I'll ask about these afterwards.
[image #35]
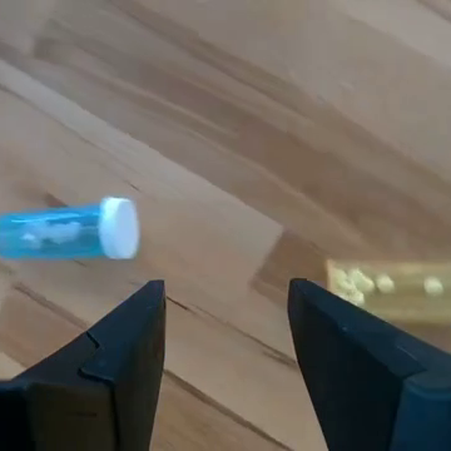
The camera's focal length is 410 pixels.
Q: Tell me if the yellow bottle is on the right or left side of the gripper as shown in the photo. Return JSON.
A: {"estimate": "right"}
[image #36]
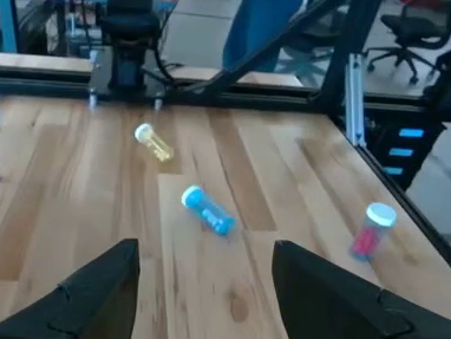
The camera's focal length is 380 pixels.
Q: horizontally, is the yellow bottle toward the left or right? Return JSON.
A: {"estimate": "left"}
